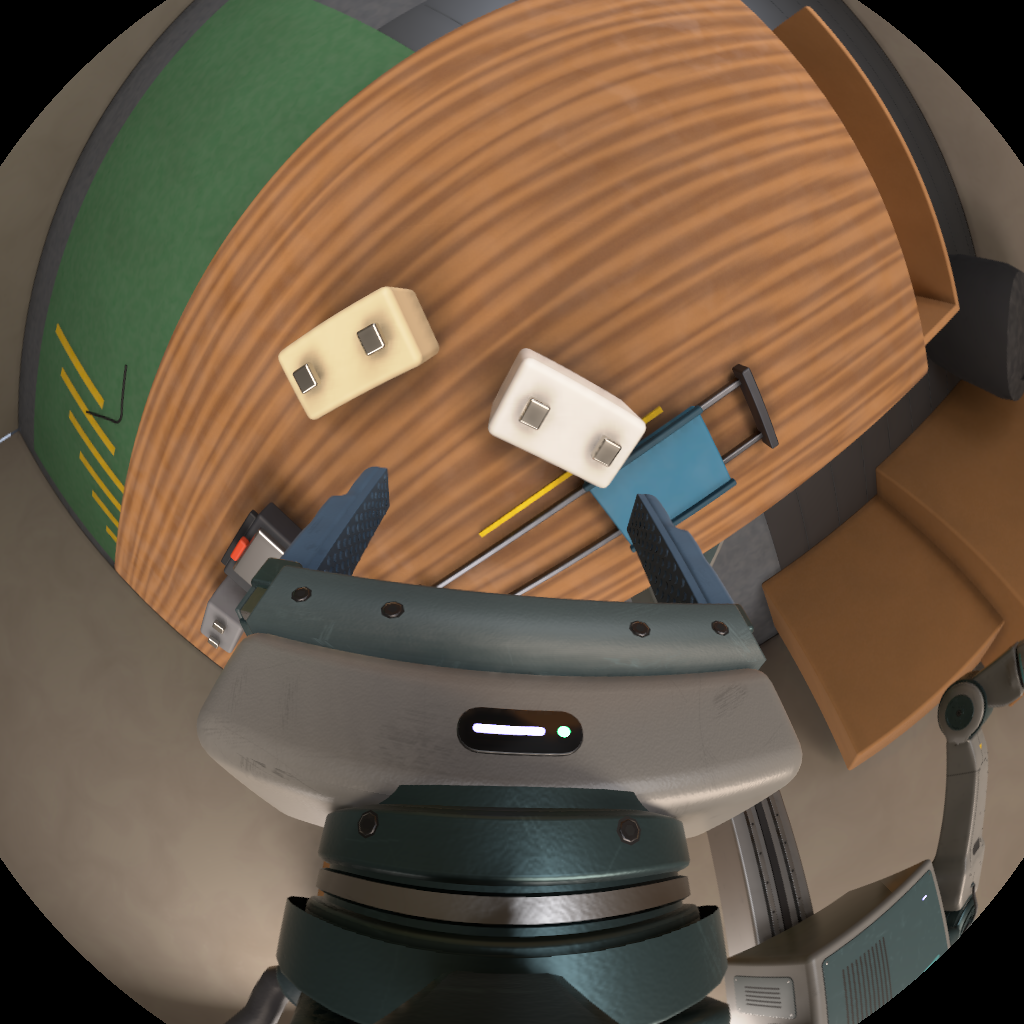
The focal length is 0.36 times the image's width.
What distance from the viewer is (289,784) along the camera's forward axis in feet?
0.124

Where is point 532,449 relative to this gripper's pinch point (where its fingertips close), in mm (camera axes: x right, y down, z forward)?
(14, -37, 90)

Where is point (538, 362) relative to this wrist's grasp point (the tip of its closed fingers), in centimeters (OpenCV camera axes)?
(1.7, -9.0, 6.2)

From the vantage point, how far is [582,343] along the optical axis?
0.278m

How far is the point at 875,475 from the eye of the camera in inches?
45.59

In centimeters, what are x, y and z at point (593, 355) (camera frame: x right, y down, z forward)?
(6.7, -12.9, 28.3)

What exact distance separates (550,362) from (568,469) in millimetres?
81

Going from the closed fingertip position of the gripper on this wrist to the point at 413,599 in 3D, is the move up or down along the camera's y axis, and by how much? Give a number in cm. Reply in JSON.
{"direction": "down", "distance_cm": 2.3}

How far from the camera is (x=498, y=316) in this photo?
26.8 cm

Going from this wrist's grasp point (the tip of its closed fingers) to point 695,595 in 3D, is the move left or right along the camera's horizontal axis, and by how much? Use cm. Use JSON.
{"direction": "right", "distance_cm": 5.6}

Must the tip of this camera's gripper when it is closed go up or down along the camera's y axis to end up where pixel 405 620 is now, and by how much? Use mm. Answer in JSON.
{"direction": "down", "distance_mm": 26}

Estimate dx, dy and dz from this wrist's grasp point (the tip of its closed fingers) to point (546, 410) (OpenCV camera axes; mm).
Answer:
(22, -58, 64)

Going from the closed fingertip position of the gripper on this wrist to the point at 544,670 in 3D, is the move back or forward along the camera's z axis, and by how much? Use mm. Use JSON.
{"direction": "back", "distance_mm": 102}

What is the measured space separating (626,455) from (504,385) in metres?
0.103

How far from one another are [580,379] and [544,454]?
2.56 inches

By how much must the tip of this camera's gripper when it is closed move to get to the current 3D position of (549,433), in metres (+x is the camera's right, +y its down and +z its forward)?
(0.025, -0.048, 0.084)

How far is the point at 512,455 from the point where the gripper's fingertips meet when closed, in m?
0.173

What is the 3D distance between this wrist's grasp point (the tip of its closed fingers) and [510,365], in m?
0.169

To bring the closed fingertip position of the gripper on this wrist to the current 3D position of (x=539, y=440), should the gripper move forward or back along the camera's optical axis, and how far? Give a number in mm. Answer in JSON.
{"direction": "forward", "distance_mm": 86}

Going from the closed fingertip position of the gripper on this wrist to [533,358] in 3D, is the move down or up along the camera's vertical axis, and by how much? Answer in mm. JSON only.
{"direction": "up", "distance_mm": 94}
